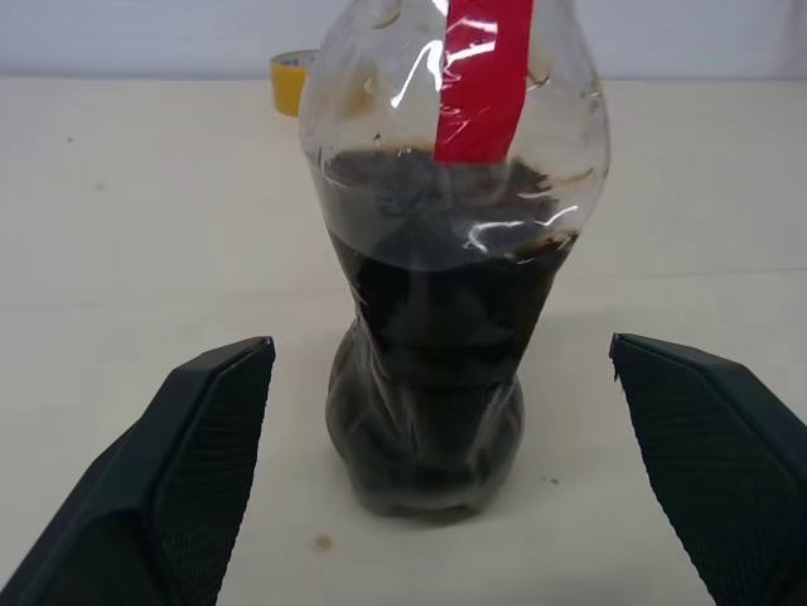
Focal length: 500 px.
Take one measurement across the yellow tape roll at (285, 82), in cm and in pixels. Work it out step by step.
Real size ~ 5.6 cm
Endpoints: (277, 110), (295, 52)
Apparent size = sqrt((295 - 277)**2 + (110 - 52)**2) = 61 px
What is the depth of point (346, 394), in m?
0.13
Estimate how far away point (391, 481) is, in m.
0.13
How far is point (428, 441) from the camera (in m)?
0.11
